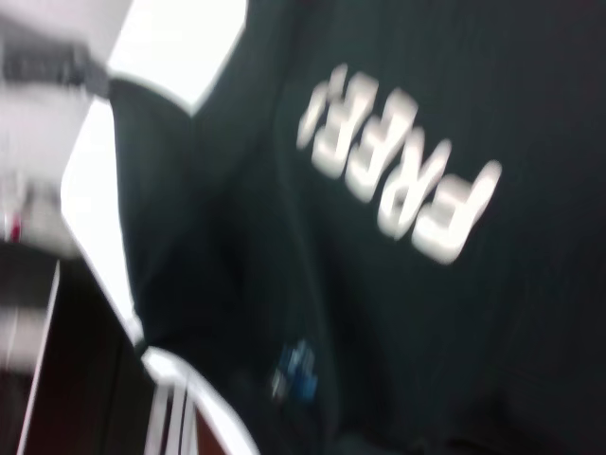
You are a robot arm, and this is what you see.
Where along the depth axis is the point at [558, 31], counting from the camera (mm)?
Answer: 302 millimeters.
What depth would a depth sensor at the camera report for the point at [569, 205] (mm)?
Answer: 272 millimeters.
700 millimeters: is the point at [534, 234] farther than that from the camera? (yes/no)
Answer: No.
Pick the farther one: the point at [549, 117] or the point at [483, 30].
Answer: The point at [483, 30].
Let me know the depth of the point at [519, 14]. Use mm.
Answer: 323 millimeters.
Depth estimate for the point at [541, 95], please. Use mm.
Answer: 299 millimeters.
